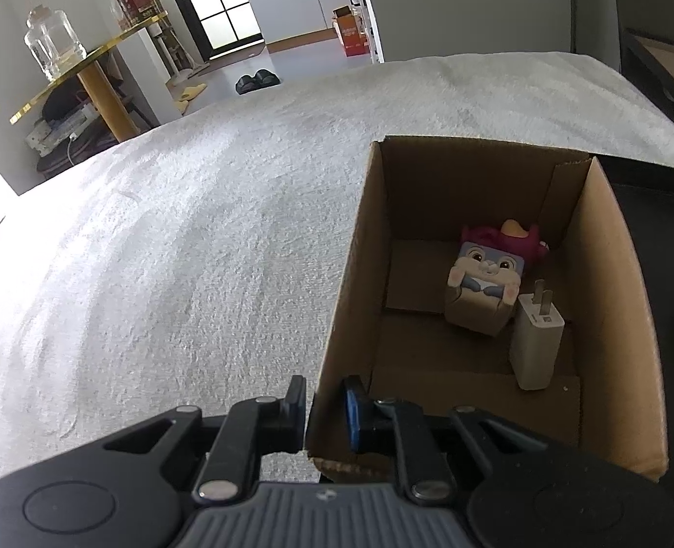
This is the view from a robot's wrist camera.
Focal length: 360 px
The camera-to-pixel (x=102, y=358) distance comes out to 10.8 inches.
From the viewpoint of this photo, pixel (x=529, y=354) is 6.4 inches away.
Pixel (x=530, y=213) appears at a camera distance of 8.3 inches.
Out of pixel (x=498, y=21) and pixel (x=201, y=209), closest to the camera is pixel (x=201, y=209).
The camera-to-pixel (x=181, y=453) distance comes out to 2.8 inches.
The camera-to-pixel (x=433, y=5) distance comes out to 40.6 inches.
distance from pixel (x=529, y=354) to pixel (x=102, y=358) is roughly 13.1 inches
